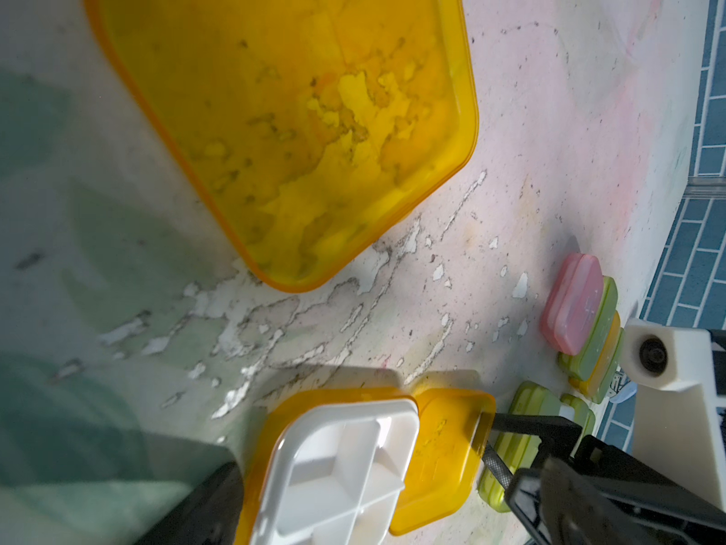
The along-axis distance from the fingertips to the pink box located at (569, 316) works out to 144 millimetres.
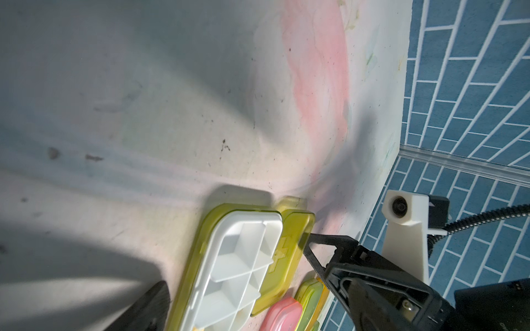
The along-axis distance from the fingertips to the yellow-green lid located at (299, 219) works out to 81 millimetres.
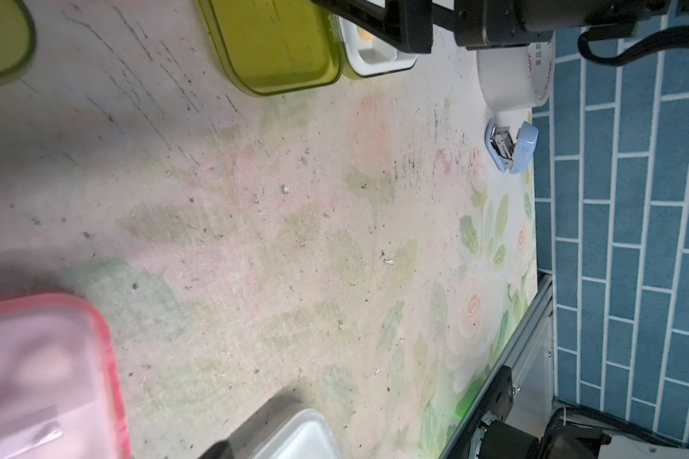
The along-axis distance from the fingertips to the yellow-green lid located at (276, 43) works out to 132 millimetres.
